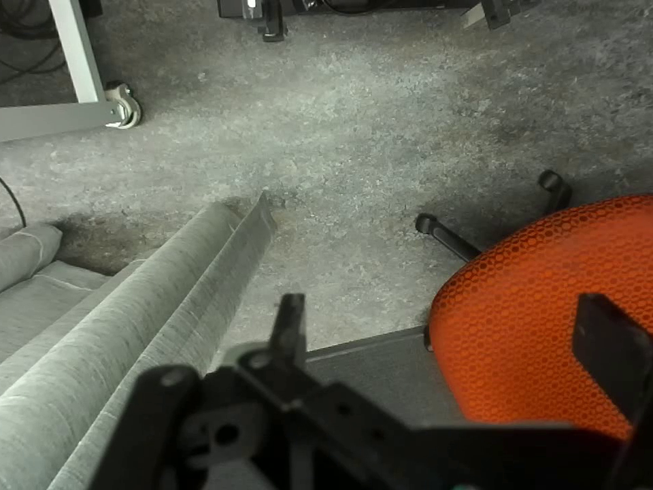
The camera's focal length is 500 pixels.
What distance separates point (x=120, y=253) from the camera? 58.2 in.
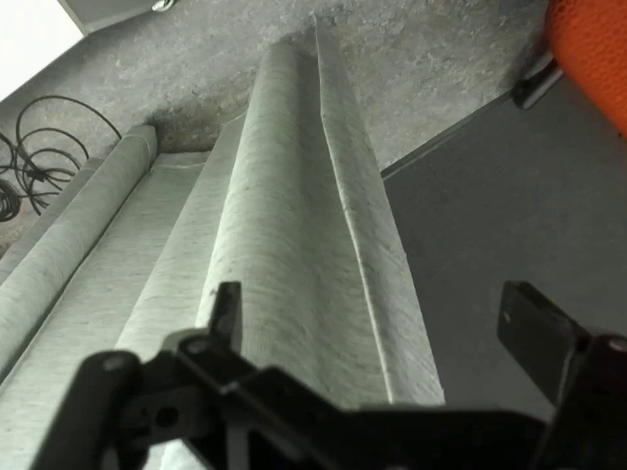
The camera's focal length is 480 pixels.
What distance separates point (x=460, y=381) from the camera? 80.1 in.
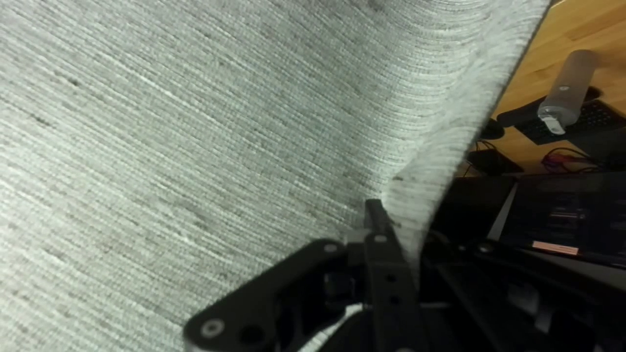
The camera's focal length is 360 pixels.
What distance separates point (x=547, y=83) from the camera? 46.7 in.
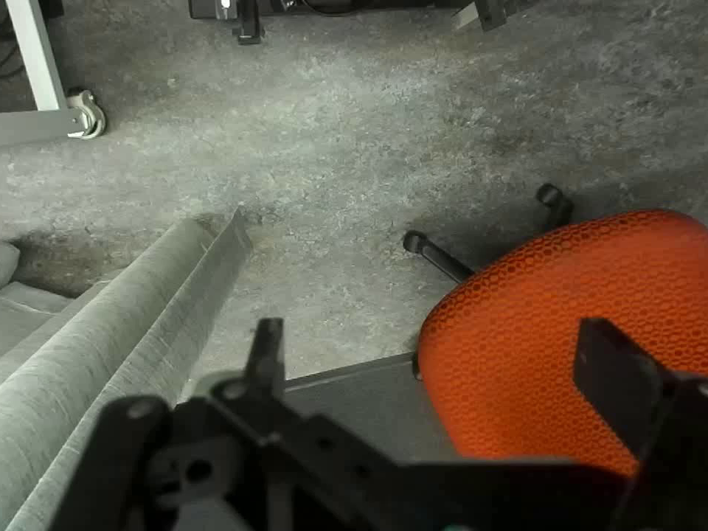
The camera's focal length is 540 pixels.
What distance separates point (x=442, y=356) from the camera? 35.1 in.
